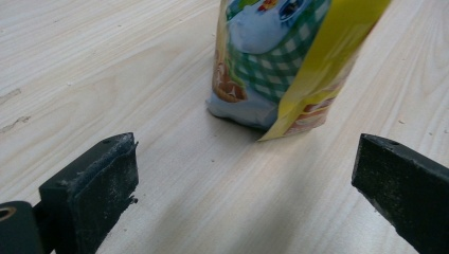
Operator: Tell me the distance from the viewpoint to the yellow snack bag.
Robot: About 8.9 centimetres
